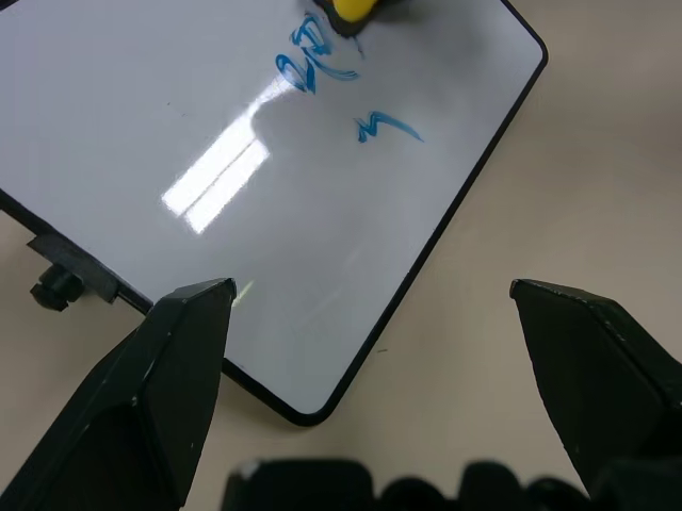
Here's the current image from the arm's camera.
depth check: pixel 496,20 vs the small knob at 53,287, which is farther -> pixel 496,20
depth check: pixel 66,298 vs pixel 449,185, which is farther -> pixel 449,185
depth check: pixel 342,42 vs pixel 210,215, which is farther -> pixel 342,42
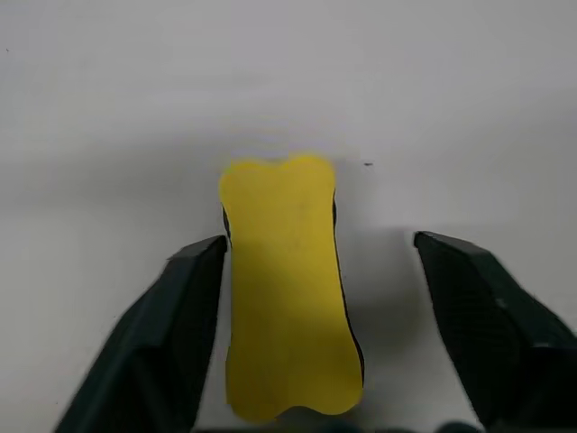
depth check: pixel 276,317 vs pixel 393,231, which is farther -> pixel 393,231
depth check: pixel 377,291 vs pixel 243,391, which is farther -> pixel 377,291
